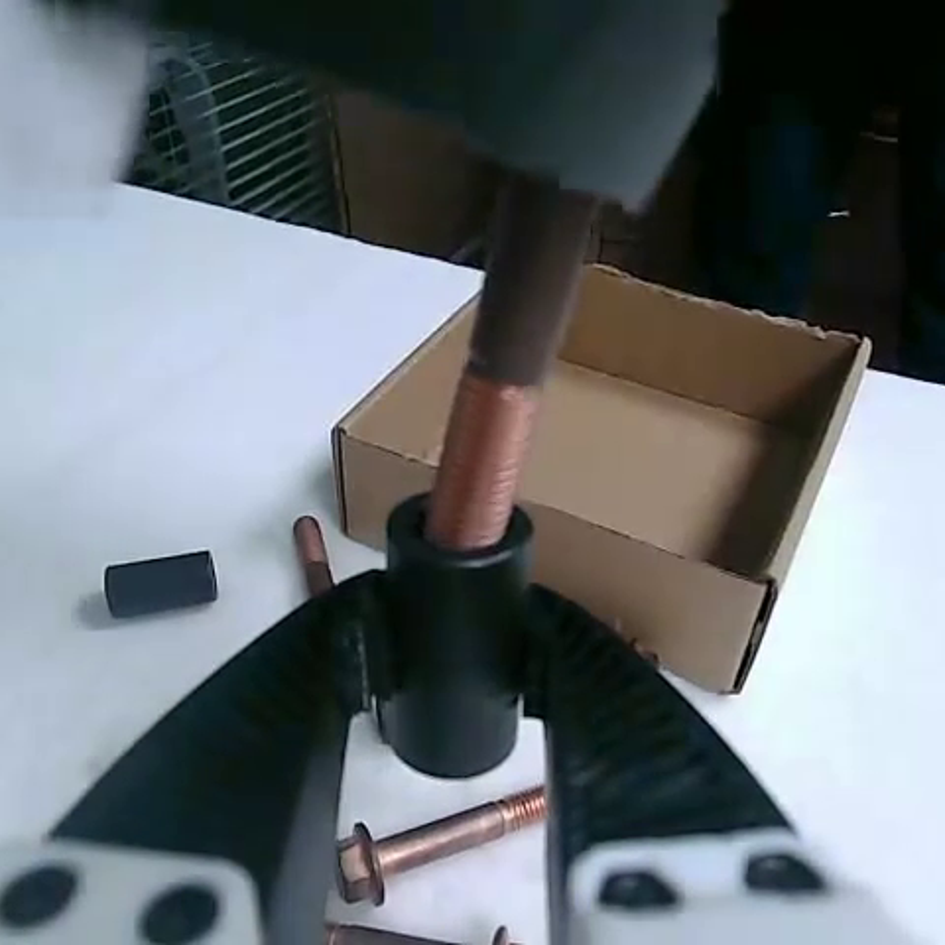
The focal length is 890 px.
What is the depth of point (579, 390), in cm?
40.7
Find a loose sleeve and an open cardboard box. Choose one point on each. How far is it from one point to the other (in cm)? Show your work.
Loose sleeve: pixel (160, 583), depth ~ 29.5 cm
Open cardboard box: pixel (623, 571), depth ~ 27.1 cm
Gap in the image plane ~ 15.0 cm
Depth gap = 29.5 - 27.1 = 2.4 cm
Total distance = sqrt(gap in the image plane**2 + depth gap**2) = sqrt(15.0**2 + 2.4**2) = 15.2 cm
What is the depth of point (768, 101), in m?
0.88
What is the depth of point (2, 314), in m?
0.45
